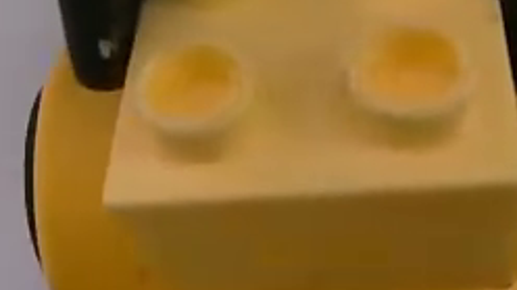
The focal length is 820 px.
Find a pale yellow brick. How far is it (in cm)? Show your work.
Location: (324, 78)
Edges: (119, 112), (509, 76)
Size in pixels = sqrt((509 - 119)**2 + (112 - 76)**2) = 392 px
True size ~ 3.2 cm
Depth = focal length * true size / size in pixels = 820 * 3.2 / 392 = 6.7 cm
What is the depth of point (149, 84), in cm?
6.6
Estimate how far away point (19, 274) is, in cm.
10.9
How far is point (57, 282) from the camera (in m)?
0.083
